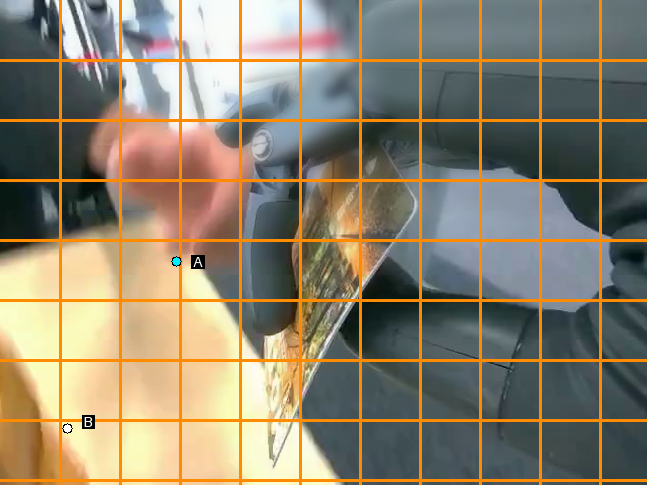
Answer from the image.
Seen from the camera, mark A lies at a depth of 44.4cm.
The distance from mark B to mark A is 19.8cm.
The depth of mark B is 27.5cm.
